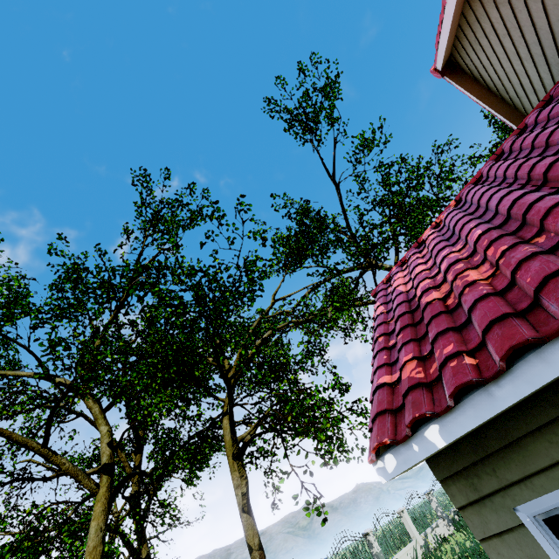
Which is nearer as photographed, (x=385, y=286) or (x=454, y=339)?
(x=454, y=339)

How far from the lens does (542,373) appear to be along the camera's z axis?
2139 mm

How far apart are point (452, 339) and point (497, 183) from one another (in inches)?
130

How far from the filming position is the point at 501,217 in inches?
151

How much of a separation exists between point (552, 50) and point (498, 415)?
584cm

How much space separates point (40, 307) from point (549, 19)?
17789 millimetres

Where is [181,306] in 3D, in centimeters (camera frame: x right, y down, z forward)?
(-251, 68, 715)

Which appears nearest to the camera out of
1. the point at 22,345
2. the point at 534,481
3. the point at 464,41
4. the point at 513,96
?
the point at 534,481

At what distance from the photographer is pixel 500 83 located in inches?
249

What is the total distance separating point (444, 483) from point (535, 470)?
0.88m

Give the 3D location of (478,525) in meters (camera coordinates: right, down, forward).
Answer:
(1.91, 2.36, 2.68)

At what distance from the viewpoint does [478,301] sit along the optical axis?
3.02 metres

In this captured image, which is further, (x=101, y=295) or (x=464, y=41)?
(x=101, y=295)

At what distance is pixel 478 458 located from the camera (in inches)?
108

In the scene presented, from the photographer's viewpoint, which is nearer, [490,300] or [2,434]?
[490,300]

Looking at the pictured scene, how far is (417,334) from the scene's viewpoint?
3.88 metres

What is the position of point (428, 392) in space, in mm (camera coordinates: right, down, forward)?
(1552, 1178, 2912)

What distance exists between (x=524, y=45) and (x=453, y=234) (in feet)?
11.1

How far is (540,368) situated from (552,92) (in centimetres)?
565

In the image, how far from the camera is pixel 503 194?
402cm

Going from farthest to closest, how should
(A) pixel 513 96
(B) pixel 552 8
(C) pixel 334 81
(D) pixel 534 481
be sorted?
(C) pixel 334 81, (A) pixel 513 96, (B) pixel 552 8, (D) pixel 534 481

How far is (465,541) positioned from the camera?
41.8 feet

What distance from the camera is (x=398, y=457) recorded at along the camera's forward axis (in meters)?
2.90
